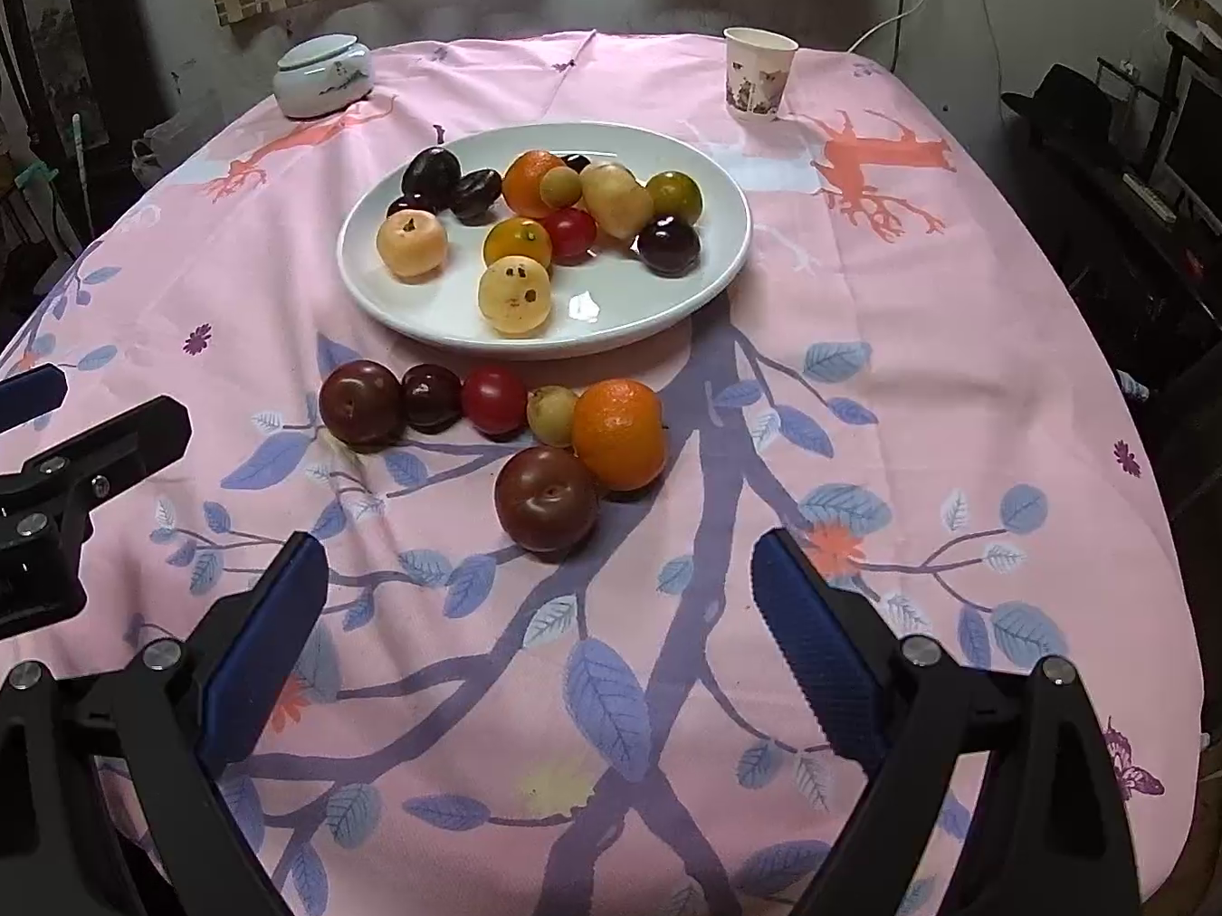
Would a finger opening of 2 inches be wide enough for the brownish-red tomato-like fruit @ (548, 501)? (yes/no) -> Yes
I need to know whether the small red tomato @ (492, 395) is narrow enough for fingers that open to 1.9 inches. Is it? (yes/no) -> Yes
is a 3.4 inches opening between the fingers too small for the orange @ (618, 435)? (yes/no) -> No
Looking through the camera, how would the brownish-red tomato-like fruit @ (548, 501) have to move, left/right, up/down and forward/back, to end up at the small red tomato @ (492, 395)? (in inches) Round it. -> 1 inch to the left / 1 inch up / 2 inches forward
